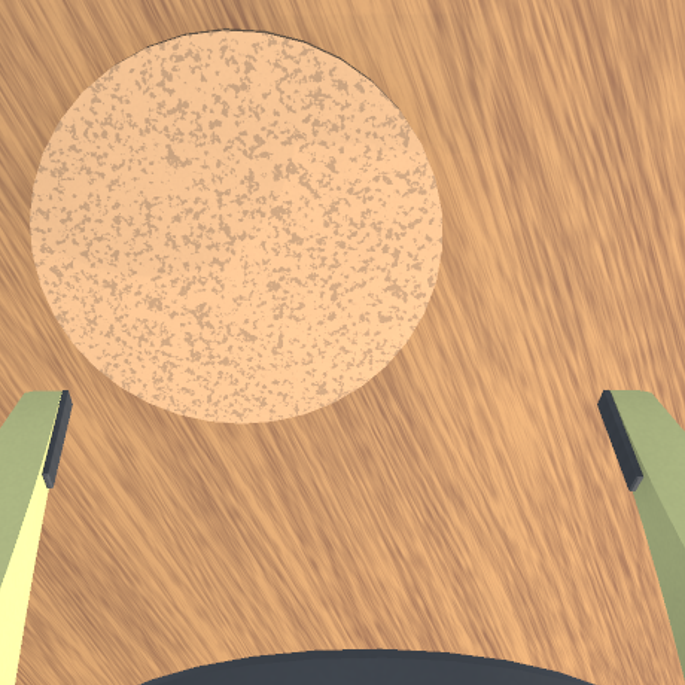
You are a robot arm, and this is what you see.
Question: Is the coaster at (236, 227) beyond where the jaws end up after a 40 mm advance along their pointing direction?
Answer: Yep

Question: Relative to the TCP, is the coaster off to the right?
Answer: Nope

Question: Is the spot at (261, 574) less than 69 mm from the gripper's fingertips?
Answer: Nope

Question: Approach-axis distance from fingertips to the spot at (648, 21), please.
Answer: 73 mm

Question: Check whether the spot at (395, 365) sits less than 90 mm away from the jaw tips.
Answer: Yep

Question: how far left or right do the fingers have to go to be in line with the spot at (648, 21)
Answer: Right 68 mm

